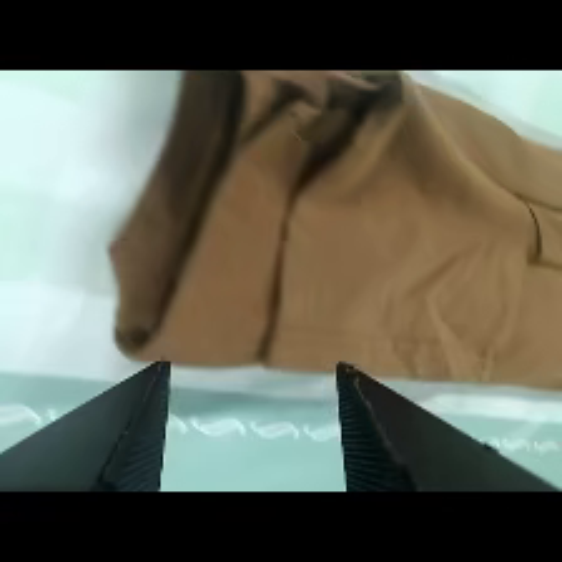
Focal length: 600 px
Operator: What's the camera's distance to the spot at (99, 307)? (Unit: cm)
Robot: 26.7 cm.
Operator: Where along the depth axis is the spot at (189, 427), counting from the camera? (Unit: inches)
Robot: 12.0 in.
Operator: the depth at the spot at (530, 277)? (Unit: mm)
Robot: 413 mm.
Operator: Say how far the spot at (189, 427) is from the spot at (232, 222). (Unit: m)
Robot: 0.106 m.
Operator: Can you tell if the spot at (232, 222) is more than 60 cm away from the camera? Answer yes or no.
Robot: No.
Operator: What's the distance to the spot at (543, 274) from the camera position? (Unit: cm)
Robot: 41.8 cm.
